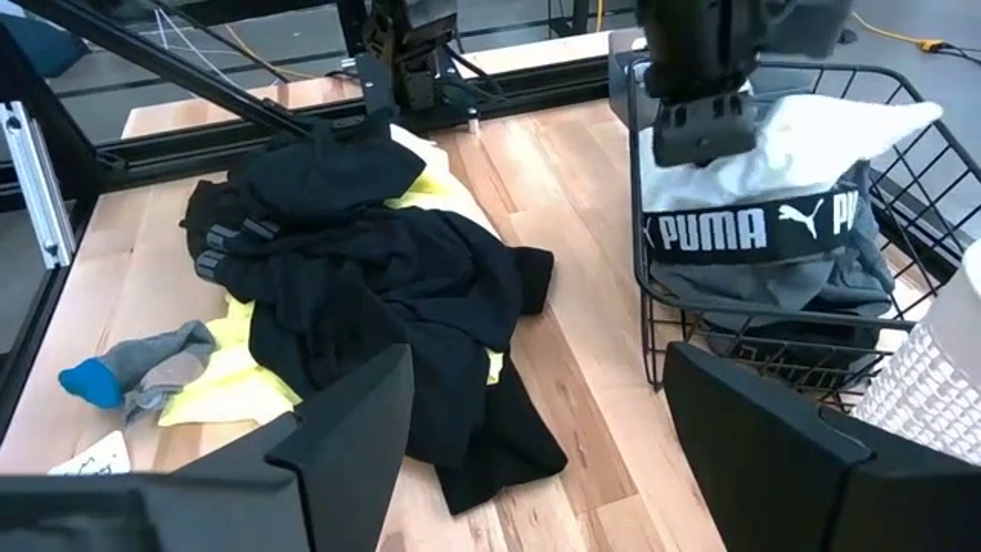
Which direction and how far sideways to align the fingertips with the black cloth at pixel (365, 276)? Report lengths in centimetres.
10.4 cm left
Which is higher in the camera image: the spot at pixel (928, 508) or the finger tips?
the finger tips
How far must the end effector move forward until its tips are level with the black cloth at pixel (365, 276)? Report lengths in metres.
0.226 m
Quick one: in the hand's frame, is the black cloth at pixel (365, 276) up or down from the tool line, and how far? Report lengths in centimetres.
6.6 cm down
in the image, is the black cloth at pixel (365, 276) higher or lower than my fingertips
higher
